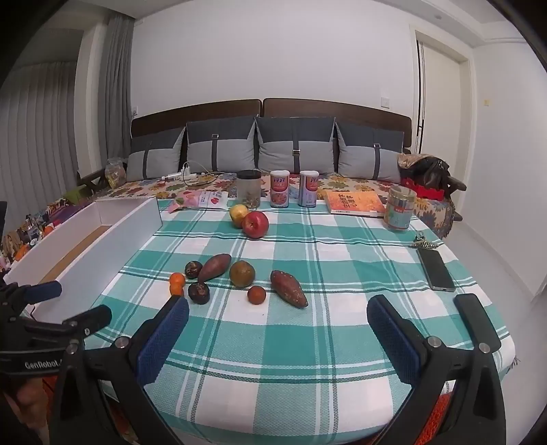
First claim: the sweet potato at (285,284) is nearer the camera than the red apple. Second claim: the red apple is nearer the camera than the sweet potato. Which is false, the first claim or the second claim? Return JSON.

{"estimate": "the second claim"}

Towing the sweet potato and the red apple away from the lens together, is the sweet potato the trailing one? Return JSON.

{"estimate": "yes"}

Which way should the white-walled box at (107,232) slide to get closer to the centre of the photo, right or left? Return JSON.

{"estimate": "right"}

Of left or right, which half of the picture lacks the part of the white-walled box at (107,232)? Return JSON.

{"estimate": "right"}

